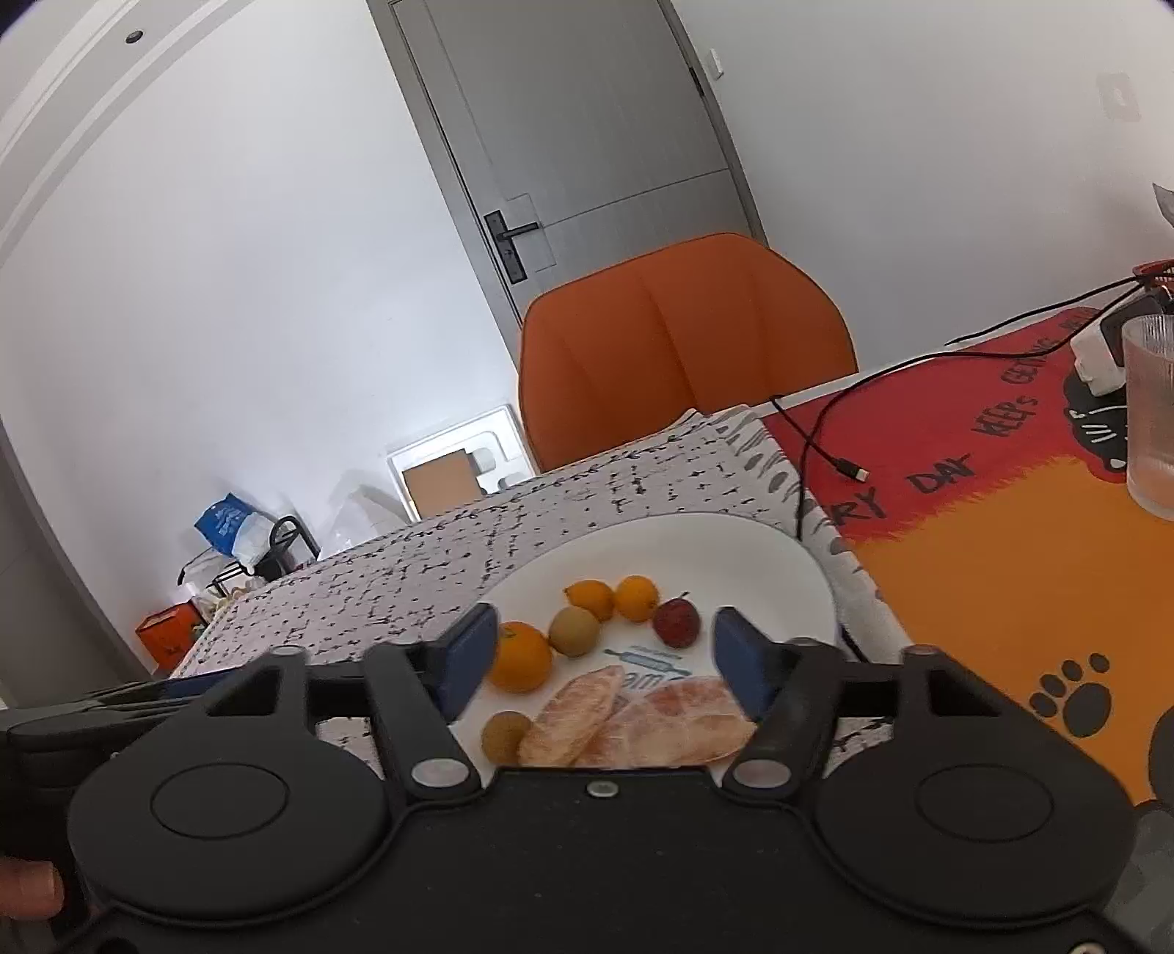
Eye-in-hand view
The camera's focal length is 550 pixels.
<question>How wide should I open the fingers to get around the small red fruit at (679, 621)?
a: 0.9 inches b: 1.5 inches</question>
<answer>a</answer>
<question>Say how far the small red fruit at (679, 621) is from the small orange fruit at (523, 660).
a: 2.1 inches b: 3.2 inches</question>
<answer>b</answer>
